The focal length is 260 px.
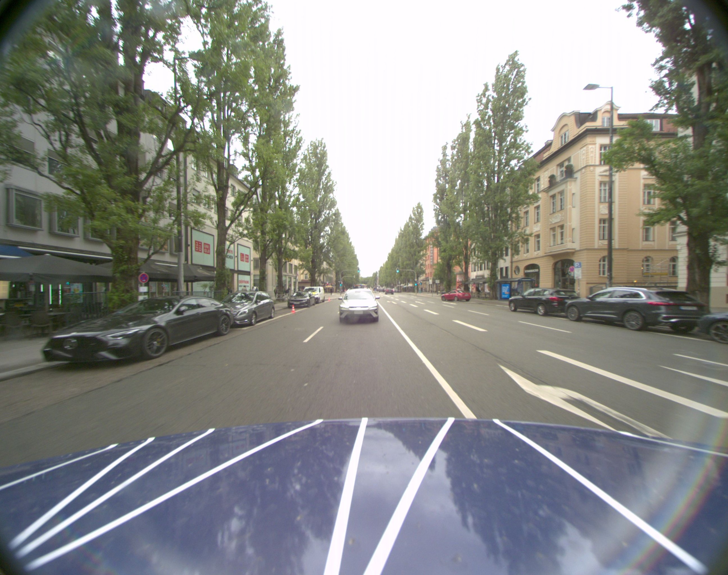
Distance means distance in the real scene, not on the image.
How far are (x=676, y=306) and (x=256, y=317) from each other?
15887mm

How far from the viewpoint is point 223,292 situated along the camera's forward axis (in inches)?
736

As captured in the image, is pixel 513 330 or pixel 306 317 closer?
pixel 513 330

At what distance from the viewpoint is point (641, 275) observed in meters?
27.9

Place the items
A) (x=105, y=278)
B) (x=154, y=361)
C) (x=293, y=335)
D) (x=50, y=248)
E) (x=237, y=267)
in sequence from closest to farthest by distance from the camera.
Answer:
(x=154, y=361) < (x=293, y=335) < (x=105, y=278) < (x=50, y=248) < (x=237, y=267)

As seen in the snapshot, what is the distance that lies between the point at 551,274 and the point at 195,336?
38.1 m

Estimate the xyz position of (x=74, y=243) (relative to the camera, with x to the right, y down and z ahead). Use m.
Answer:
(-17.32, -2.76, 15.19)

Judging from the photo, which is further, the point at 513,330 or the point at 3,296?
the point at 3,296

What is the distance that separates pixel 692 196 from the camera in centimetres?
1171

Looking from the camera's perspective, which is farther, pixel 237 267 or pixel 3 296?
pixel 237 267

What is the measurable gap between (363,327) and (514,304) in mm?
12476

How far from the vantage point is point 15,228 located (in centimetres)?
1244

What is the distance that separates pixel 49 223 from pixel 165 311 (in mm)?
13511

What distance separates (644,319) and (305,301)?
19.4m

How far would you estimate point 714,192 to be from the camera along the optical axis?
10.6 meters

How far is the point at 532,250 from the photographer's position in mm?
36426

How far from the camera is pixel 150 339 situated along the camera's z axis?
232 inches

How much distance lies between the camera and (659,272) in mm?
26736

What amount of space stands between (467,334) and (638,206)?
34.2 metres

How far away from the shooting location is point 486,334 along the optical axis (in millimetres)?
8833

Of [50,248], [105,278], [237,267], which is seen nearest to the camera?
[105,278]

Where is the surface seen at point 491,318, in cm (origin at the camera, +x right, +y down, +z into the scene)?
(656, 147, 1335)

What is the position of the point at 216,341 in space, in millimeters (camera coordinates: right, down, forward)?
(-4979, 1723, 8564)
